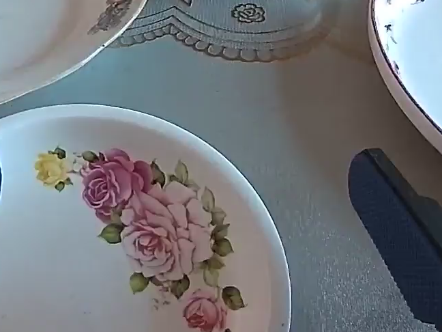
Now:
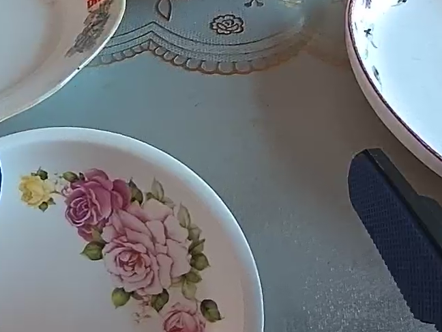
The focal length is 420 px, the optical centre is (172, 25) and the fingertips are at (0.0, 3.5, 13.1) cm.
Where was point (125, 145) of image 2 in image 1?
[149, 125]
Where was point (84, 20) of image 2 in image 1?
out of view
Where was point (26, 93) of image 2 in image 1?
[45, 71]
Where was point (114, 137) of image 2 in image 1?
[138, 116]
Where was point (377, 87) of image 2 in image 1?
[400, 80]
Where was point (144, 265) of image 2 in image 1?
[164, 249]
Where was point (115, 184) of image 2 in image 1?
[136, 165]
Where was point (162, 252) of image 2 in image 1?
[184, 236]
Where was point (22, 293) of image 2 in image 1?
[33, 277]
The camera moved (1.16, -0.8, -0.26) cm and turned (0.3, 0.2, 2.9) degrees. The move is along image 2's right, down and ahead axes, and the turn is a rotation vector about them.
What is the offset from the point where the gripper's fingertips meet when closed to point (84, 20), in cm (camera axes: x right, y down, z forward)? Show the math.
In image 1: out of view, so can't triangulate
Depth by eye: about 23.6 cm
Right of the camera = (x - centre x) * depth / focal length = (84 - 172) * 23.6 / 420 = -4.9 cm
Down from the camera = (y - centre y) * depth / focal length = (20 - 25) * 23.6 / 420 = -0.3 cm
From the fingertips = (right, down, depth) - fingertips = (-4.9, -0.3, 23.6) - (0.0, 3.5, 13.1) = (-4.9, -3.8, 10.5) cm
Between the fingers? no
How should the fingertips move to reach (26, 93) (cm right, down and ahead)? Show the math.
In image 1: (45, 71)
Lens distortion: too large to triangulate
Depth by eye: about 19.2 cm
Right of the camera: about -7.0 cm
Down from the camera: about 3.3 cm
From the fingertips = (right, down, depth) - fingertips = (-7.0, 3.3, 19.2) - (0.0, 3.5, 13.1) = (-7.0, -0.2, 6.1) cm
Between the fingers? no
